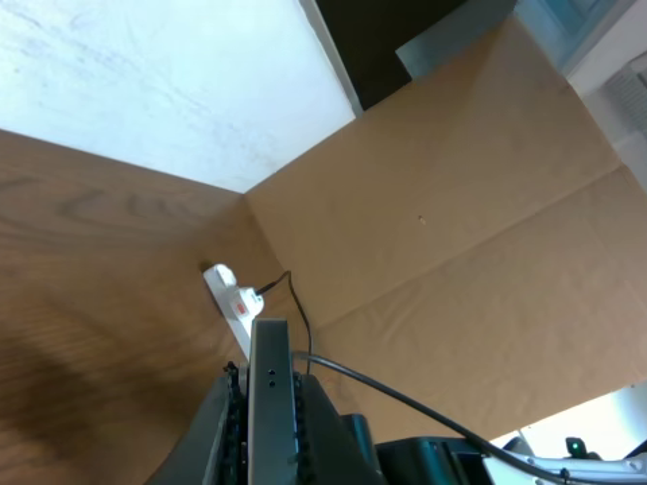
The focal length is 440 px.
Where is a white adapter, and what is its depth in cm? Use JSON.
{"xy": [241, 303], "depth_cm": 72.4}
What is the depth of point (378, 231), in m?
1.101
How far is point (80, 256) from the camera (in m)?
0.506
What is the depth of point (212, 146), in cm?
83.3
